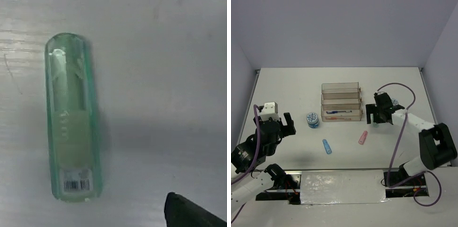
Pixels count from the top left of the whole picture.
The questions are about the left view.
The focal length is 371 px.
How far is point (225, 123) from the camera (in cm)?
19.3
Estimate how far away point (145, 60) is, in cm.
18.8
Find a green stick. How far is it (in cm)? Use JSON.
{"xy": [71, 115], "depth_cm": 18.6}
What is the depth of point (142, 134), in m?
0.197
